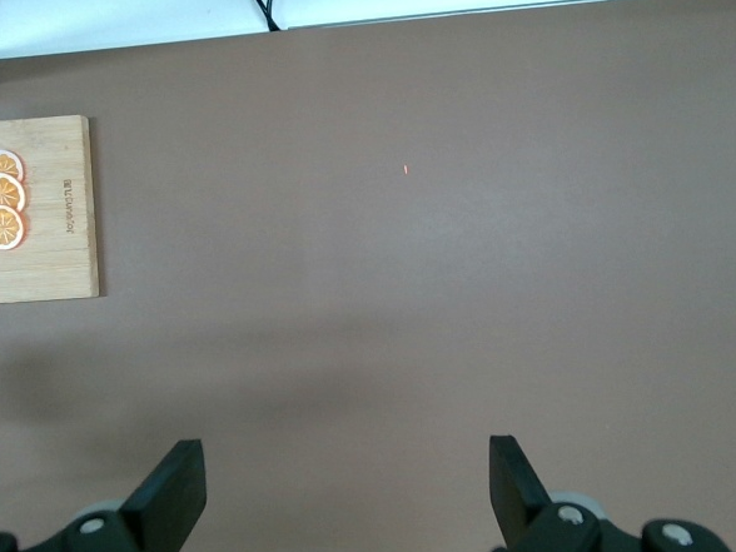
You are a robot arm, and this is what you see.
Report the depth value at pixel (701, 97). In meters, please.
0.579
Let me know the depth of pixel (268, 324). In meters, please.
0.631
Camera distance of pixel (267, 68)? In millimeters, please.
617
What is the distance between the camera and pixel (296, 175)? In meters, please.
0.620
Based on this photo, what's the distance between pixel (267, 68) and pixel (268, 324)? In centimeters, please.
32.9
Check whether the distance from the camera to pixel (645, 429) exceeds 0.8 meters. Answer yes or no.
No.
